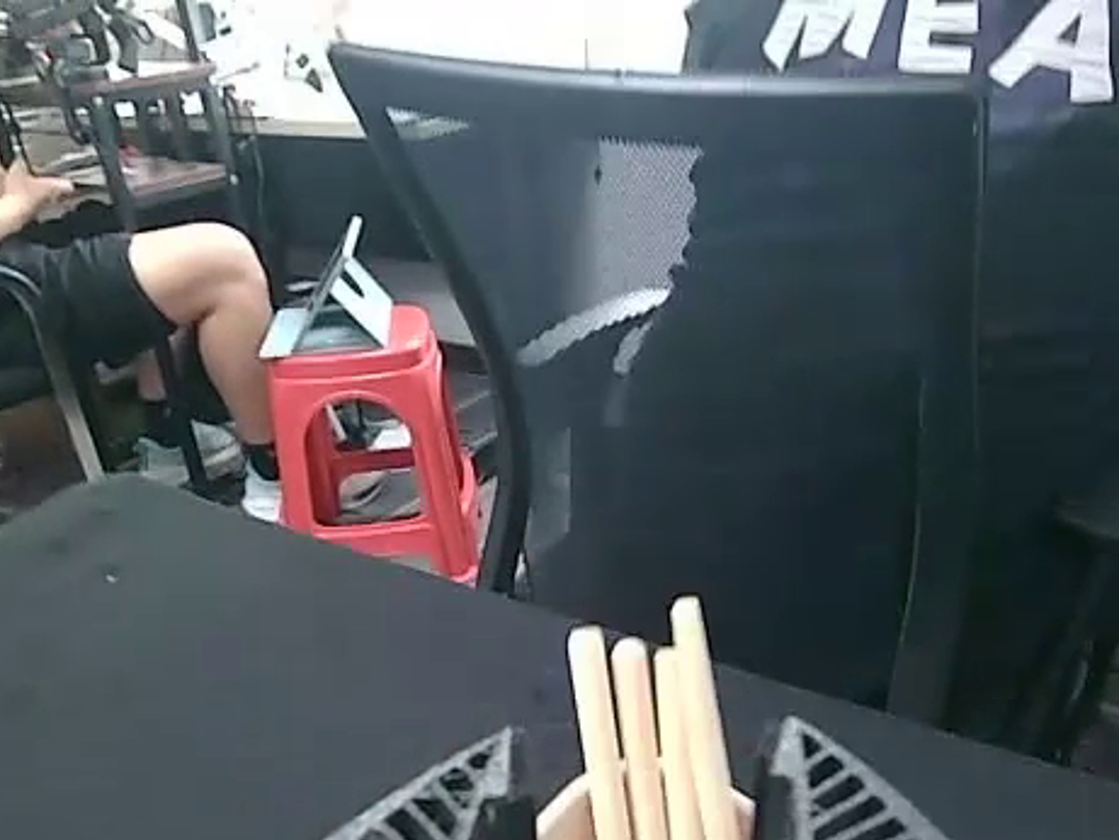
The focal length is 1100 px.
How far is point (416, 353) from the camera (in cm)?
155.9
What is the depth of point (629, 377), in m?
0.68
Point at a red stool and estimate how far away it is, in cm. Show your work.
Pixel: (399, 377)
Opposite edges: (277, 459), (458, 442)
Span in pixels = √((458 - 277)² + (459 - 442)²) = 182 px
Real span ≈ 26.6 cm
Depth = focal length · real span / span in pixels = 1100 · 26.6 / 182 = 160.8 cm
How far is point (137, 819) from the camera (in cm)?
38.7
